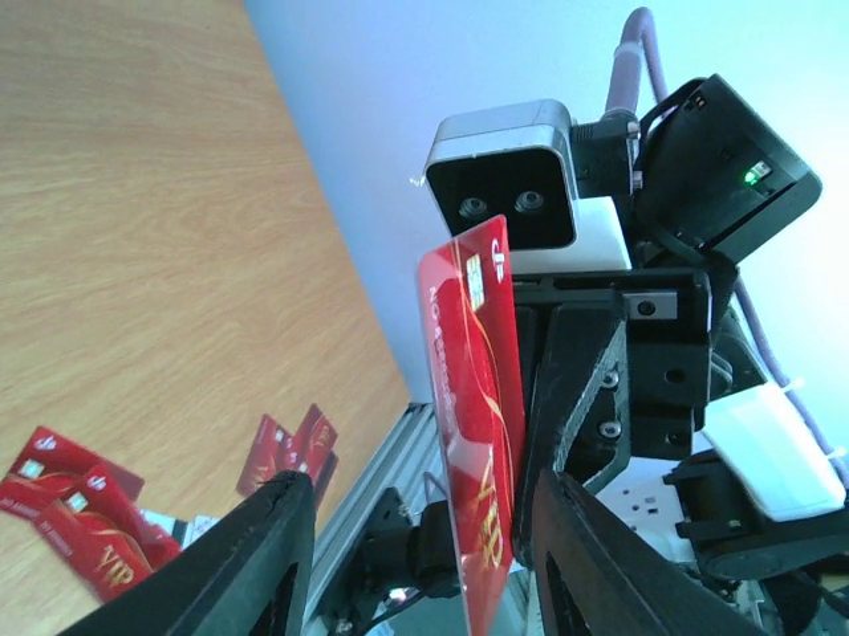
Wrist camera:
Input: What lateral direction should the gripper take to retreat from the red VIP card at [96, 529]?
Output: right
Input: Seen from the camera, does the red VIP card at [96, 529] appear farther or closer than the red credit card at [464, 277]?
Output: farther
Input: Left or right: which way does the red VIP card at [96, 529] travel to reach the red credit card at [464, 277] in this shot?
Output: right
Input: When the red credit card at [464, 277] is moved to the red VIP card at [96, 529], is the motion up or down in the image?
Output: down
